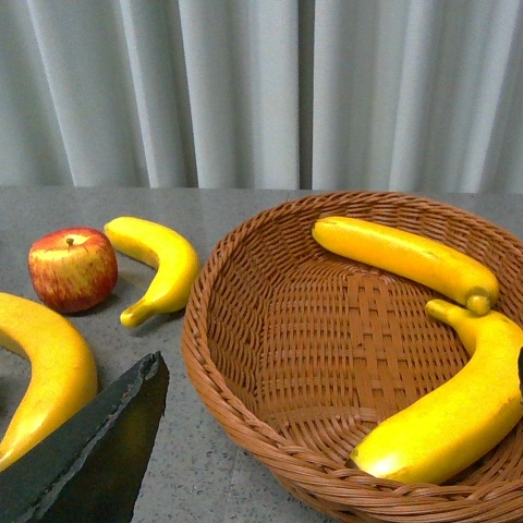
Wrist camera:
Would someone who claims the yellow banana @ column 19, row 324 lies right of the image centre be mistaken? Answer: Yes
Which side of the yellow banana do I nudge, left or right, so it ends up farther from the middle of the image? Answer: Right
